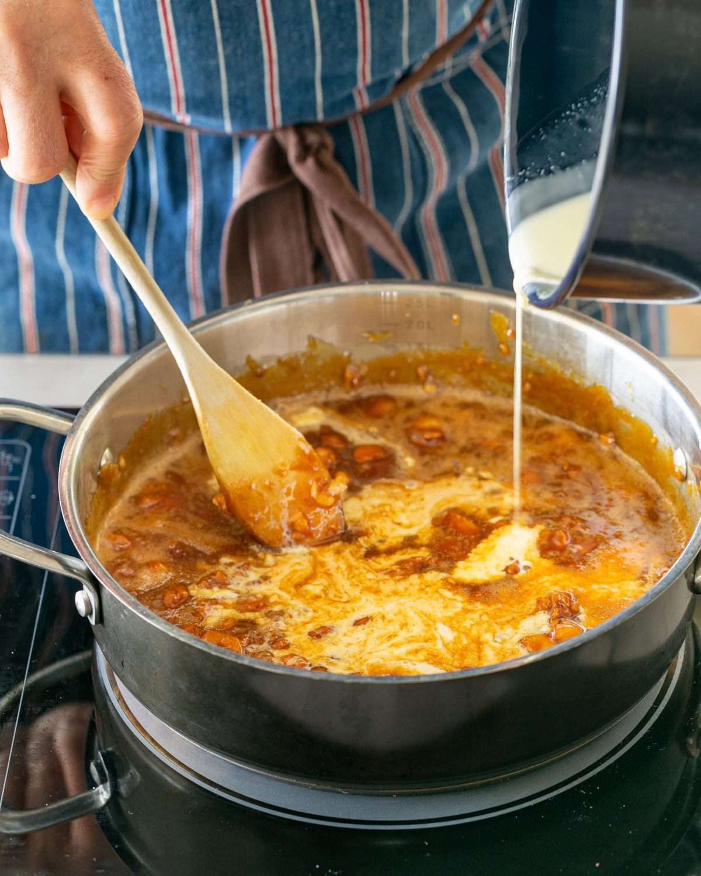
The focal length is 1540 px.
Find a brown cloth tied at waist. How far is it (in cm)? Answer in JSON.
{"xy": [301, 221], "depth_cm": 77.4}
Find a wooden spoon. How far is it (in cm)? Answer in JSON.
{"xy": [236, 426], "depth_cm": 66.5}
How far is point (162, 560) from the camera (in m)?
0.672
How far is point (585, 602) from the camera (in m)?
0.634
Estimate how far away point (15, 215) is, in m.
0.810
